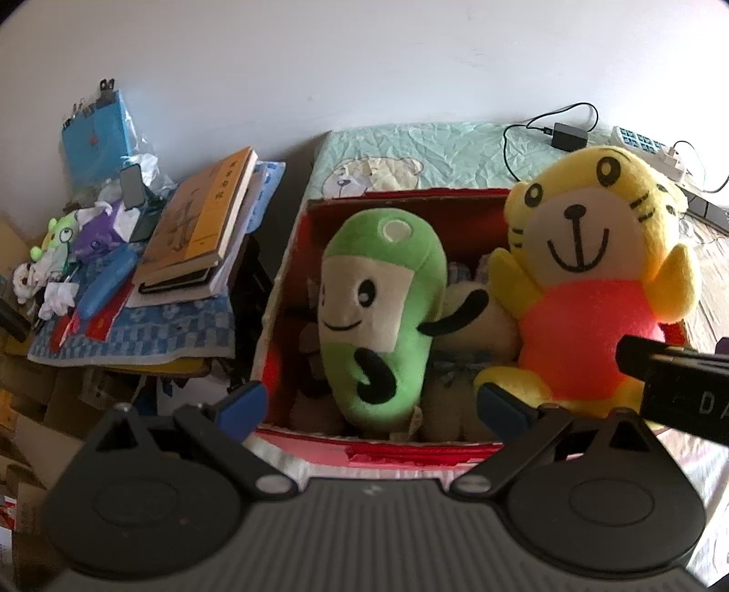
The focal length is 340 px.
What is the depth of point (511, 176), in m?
0.46
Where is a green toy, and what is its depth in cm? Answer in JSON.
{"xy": [383, 264], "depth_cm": 16.9}
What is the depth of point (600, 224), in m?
0.15
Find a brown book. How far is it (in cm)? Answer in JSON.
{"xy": [191, 237], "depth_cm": 41.8}
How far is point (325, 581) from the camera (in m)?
0.04
